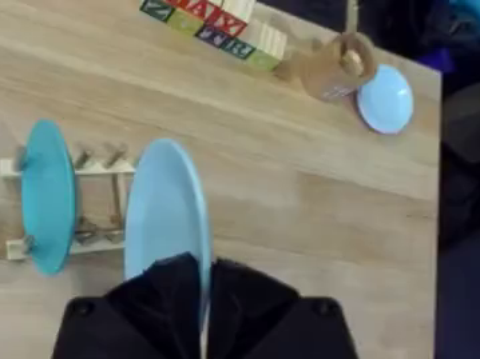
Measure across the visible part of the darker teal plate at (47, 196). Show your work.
Actual size ≈ 11.0 cm
Edge pixels: (42, 120), (55, 273)
Apparent size = sqrt((55 - 42)^2 + (273 - 120)^2) = 154 px
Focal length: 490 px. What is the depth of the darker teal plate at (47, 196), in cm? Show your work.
Distance from the camera = focal length * actual size / apparent size = 490 * 11.0 / 154 = 35.0 cm
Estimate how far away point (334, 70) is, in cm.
50.2
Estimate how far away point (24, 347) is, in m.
0.403
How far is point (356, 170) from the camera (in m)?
0.564
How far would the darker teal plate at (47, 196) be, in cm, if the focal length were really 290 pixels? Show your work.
Distance from the camera = focal length * actual size / apparent size = 290 * 11.0 / 154 = 20.7 cm
